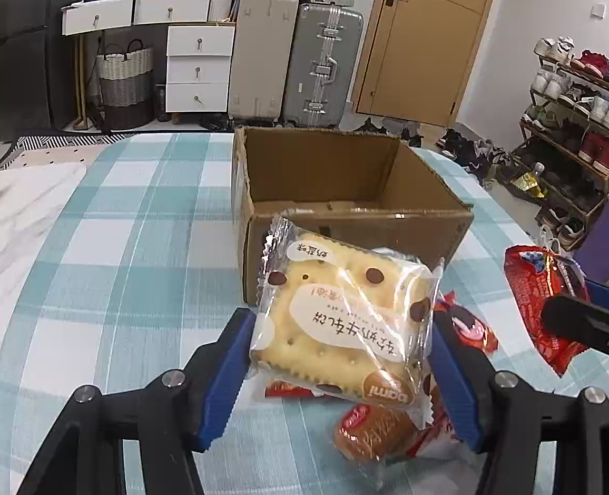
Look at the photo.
What's the depth to the spot at pixel <263, 491>?
(A) 17.0 cm
(B) 29.3 cm
(C) 9.9 cm
=> A
What's the depth to the spot at pixel <478, 85>?
(A) 206.9 cm
(B) 136.4 cm
(C) 314.1 cm
(D) 476.6 cm
=> A
What's the depth to the spot at pixel <398, 249>?
(A) 52.0 cm
(B) 27.8 cm
=> B
What's the depth to the spot at pixel <307, 305>?
(A) 11.6 cm
(B) 17.6 cm
(C) 7.6 cm
(D) 26.7 cm
=> A
What's the depth to the spot at pixel <225, 184>?
(A) 43.5 cm
(B) 89.6 cm
(C) 184.5 cm
=> A
What's the depth to the spot at pixel <539, 374>?
(A) 4.4 cm
(B) 14.0 cm
(C) 25.0 cm
(D) 7.8 cm
=> C
What distance separates the spot at pixel <325, 217> from the camera?
(A) 43.2 cm
(B) 23.6 cm
=> B
